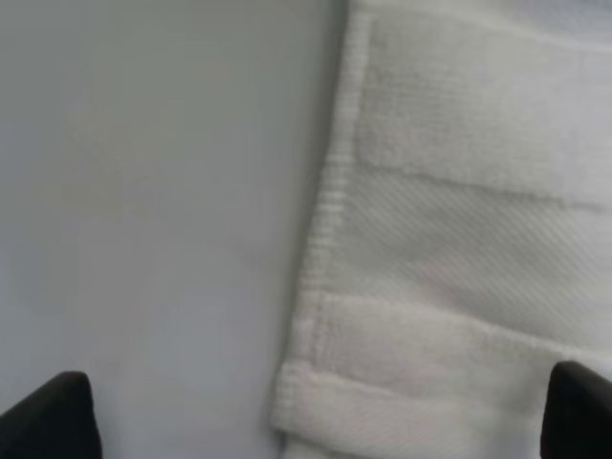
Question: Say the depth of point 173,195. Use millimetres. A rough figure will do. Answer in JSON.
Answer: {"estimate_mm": 123}

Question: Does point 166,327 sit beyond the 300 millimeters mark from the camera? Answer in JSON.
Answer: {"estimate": false}

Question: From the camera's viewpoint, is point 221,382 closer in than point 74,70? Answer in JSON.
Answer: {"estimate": false}

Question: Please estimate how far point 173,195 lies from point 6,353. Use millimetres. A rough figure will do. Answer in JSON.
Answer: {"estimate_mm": 56}

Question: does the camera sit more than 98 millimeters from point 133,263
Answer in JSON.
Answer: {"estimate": true}

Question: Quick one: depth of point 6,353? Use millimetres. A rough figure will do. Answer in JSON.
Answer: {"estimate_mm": 135}

